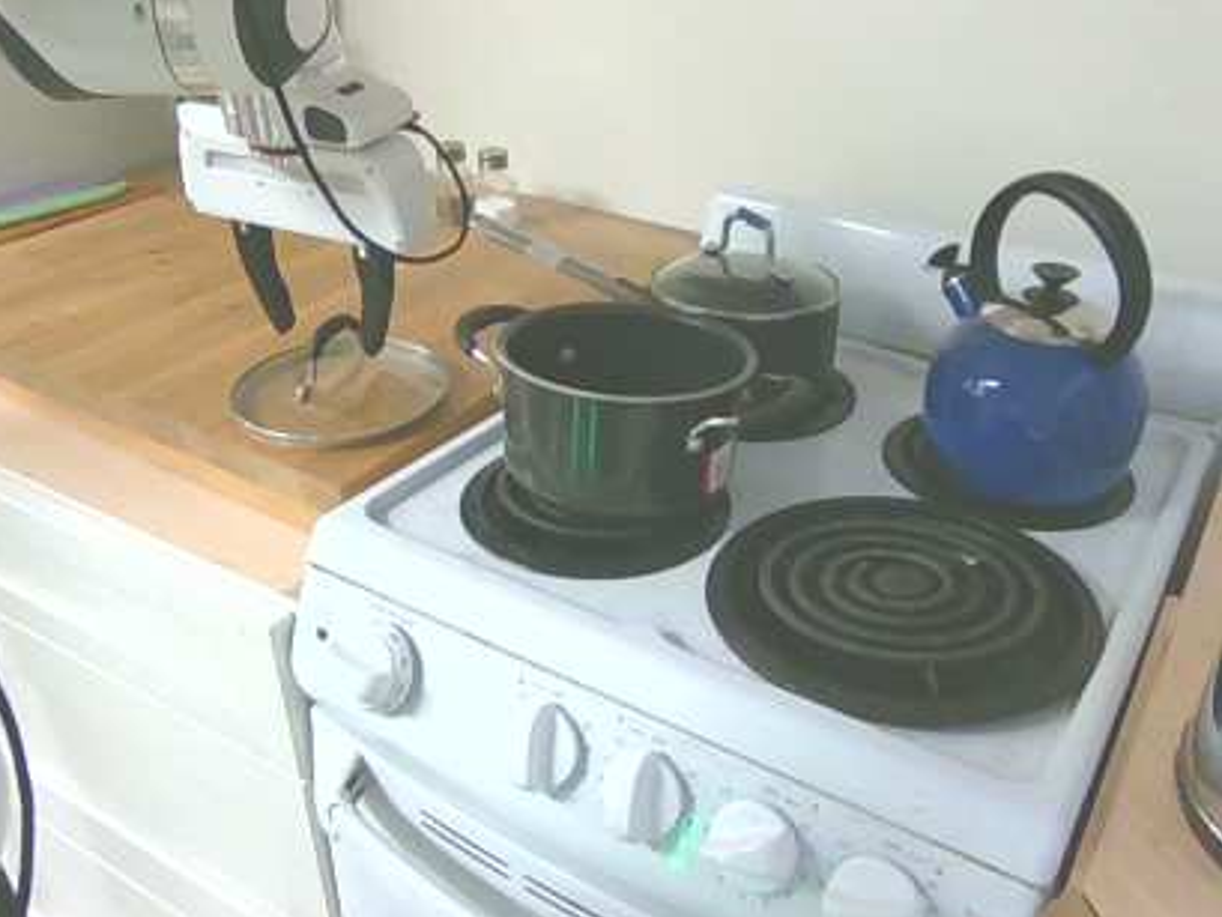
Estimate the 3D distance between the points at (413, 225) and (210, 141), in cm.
16.6
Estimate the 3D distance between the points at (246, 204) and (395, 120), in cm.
14.7
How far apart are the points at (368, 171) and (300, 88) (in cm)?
6.8
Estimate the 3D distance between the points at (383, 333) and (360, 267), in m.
0.07
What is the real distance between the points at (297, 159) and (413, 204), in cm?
8.5
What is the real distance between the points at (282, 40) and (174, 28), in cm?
5.7
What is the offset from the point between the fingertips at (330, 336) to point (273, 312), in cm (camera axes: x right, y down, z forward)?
-4.3, -1.8, -0.3
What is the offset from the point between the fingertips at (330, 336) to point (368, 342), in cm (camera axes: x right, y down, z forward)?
3.8, 0.7, -3.2
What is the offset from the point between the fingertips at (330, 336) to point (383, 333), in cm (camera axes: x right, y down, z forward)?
4.6, -0.1, -2.1
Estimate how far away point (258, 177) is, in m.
0.84
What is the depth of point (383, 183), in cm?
78.4
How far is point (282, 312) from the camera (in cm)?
92.0
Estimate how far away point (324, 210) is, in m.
0.83
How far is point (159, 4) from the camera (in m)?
0.65
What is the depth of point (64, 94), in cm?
69.7
